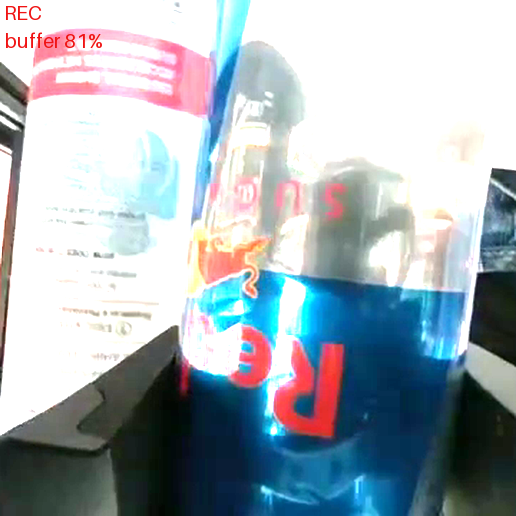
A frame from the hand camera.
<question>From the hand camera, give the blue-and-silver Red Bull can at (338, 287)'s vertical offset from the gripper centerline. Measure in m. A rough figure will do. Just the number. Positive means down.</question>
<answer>-0.03</answer>
